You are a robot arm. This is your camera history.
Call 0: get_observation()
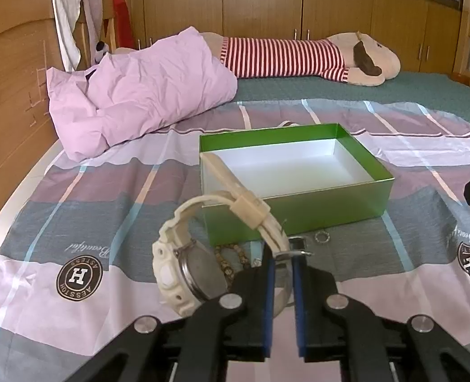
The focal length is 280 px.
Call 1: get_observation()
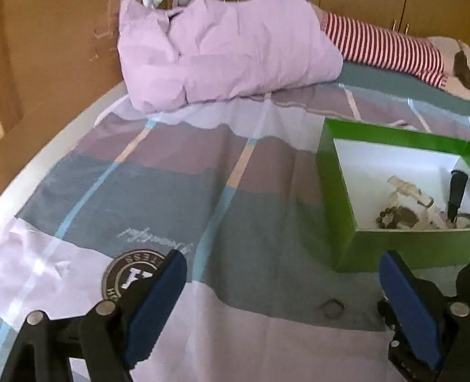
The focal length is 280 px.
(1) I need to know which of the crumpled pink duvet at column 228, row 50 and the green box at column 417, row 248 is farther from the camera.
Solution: the crumpled pink duvet
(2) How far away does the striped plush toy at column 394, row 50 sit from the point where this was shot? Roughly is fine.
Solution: 0.79 m
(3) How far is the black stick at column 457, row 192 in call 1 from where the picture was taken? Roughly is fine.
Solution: 0.33 m
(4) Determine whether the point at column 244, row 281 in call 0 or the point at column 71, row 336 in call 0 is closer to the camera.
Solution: the point at column 244, row 281 in call 0
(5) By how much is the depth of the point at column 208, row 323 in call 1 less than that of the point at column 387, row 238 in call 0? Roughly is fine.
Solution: 0.14 m
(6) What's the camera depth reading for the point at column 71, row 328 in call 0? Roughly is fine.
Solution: 0.27 m
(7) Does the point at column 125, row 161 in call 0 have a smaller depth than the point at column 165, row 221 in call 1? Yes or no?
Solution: no
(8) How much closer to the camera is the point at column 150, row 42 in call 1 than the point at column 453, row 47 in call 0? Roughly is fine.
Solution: 0.65 m
